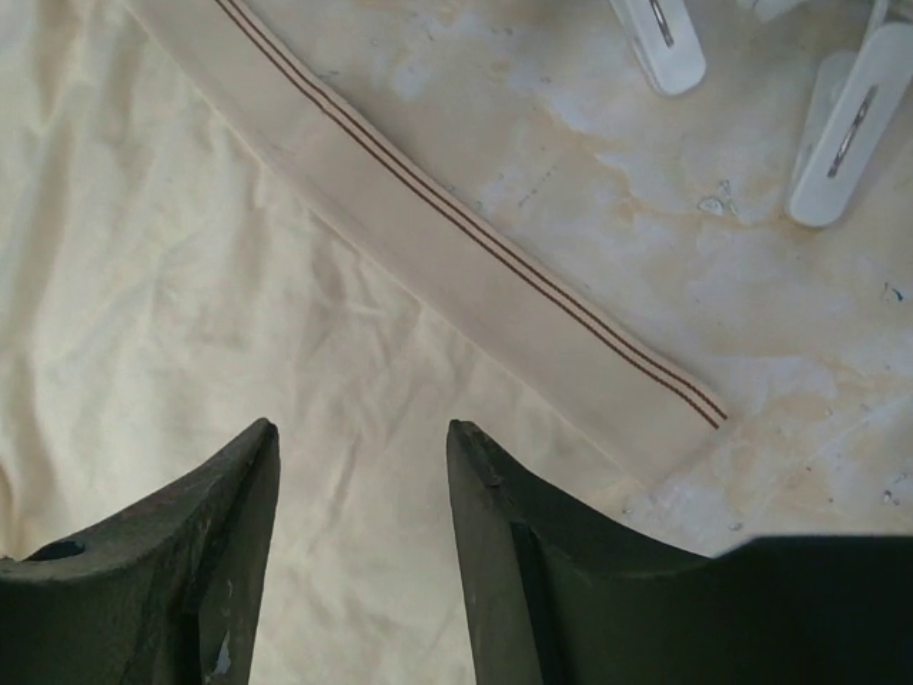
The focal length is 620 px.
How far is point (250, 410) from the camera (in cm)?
22.0
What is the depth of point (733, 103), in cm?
19.4
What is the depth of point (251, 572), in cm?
11.4
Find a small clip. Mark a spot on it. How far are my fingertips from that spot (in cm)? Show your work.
Where the fingertips would meet: pixel (366, 432), depth: about 14.9 cm
Small clip: pixel (863, 79), depth: about 18.7 cm
Forward = object depth - fingertip depth = 18.7 - 14.9 = 3.8 cm
Right of the fingertips: about 15.2 cm
Down from the fingertips: about -10.3 cm
Straight-line distance = sqrt(forward^2 + right^2 + down^2) = sqrt(3.8^2 + 15.2^2 + (-10.3)^2) = 18.8 cm
